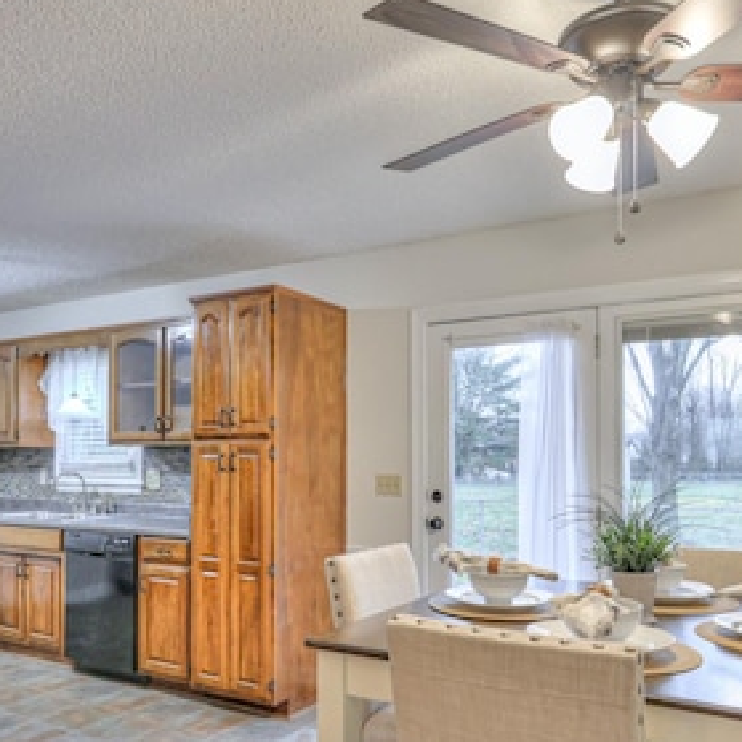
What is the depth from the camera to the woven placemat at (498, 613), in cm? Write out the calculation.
Edge pixels: (430, 606), (552, 613)
True size parallel to the image plane: about 32.0 cm
Apparent size = sqrt((552 - 430)^2 + (613 - 606)^2) = 122 px
Focal length: about 750 px
Depth = focal length * true size / apparent size = 750 * 32.0 / 122 = 196.7 cm
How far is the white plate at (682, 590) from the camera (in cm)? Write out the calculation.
Edge pixels: (656, 592), (715, 590)
True size parallel to the image plane: about 17.6 cm
Apparent size = sqrt((715 - 656)^2 + (592 - 590)^2) = 59 px
Depth = focal length * true size / apparent size = 750 * 17.6 / 59 = 223.7 cm
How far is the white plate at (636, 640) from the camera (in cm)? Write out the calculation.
Edge pixels: (532, 622), (673, 645)
True size parallel to the image plane: about 32.0 cm
Apparent size = sqrt((673 - 532)^2 + (645 - 622)^2) = 143 px
Depth = focal length * true size / apparent size = 750 * 32.0 / 143 = 167.8 cm
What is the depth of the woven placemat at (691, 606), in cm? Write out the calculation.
Edge pixels: (655, 607), (738, 604)
True size parallel to the image plane: about 24.2 cm
Apparent size = sqrt((738 - 655)^2 + (607 - 604)^2) = 83 px
Depth = focal length * true size / apparent size = 750 * 24.2 / 83 = 218.7 cm
